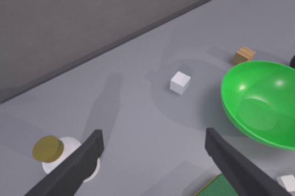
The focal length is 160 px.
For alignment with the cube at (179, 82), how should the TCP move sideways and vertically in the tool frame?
Right 58mm / up 16mm

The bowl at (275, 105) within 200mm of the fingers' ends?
No

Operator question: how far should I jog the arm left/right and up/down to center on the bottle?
Left 113mm / down 31mm

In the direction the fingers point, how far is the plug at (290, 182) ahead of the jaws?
62mm

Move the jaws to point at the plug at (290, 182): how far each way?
Right 217mm / down 116mm

